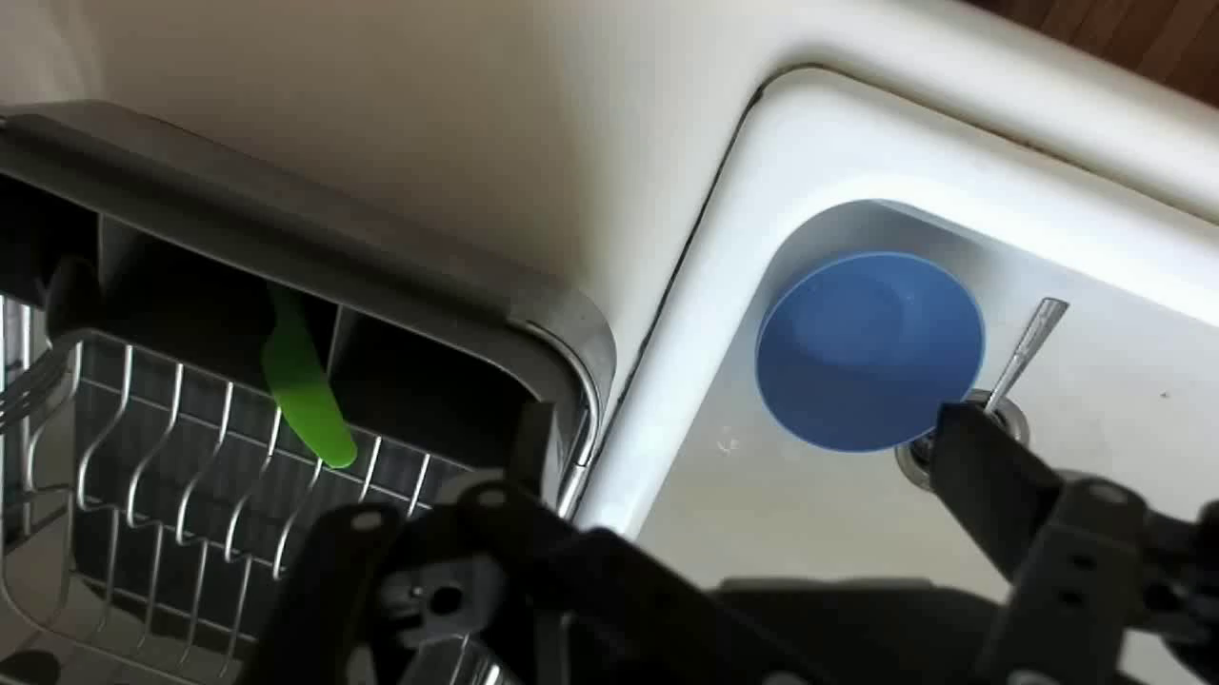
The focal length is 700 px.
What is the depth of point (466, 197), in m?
0.405
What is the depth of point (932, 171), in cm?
35.4
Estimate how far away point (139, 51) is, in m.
0.398
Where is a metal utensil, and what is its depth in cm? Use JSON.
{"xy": [1029, 352], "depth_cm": 59.1}
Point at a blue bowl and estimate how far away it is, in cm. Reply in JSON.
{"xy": [872, 352], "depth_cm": 60.9}
